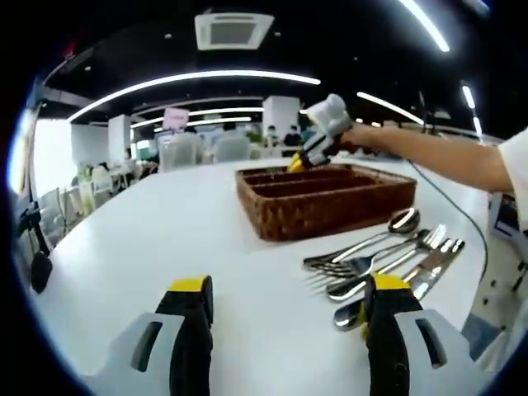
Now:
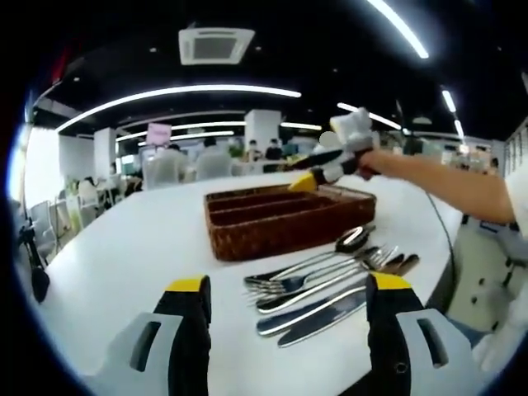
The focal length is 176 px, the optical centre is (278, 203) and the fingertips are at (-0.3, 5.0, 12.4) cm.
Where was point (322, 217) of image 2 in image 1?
[376, 195]
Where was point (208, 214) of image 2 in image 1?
[247, 188]
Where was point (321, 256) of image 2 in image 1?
[377, 237]
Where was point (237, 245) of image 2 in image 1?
[288, 222]
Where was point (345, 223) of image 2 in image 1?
[391, 205]
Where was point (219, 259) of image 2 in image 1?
[266, 238]
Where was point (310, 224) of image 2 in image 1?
[363, 202]
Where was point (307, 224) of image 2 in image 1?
[361, 202]
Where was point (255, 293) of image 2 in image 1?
[322, 276]
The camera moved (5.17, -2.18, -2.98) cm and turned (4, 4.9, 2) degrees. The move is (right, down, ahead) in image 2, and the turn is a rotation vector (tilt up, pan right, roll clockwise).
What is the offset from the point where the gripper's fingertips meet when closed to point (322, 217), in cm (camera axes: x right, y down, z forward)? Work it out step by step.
Same point in image 1: (376, 195)
Lens distortion: too large to triangulate
Depth ≈ 28.0 cm
Right of the camera ≈ 7.2 cm
Down from the camera ≈ 2.3 cm
Offset = (right, down, depth) - fingertips = (7.2, 2.3, 28.0) - (-0.3, 5.0, 12.4) = (7.5, -2.7, 15.6) cm
Between the fingers? no
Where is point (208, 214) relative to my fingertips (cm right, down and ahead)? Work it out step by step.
Same point in image 1: (247, 188)
Lens distortion: too large to triangulate
Depth ≈ 26.7 cm
Right of the camera ≈ -11.4 cm
Down from the camera ≈ 1.7 cm
Offset = (right, down, depth) - fingertips = (-11.4, 1.7, 26.7) - (-0.3, 5.0, 12.4) = (-11.1, -3.3, 14.3) cm
Between the fingers? no
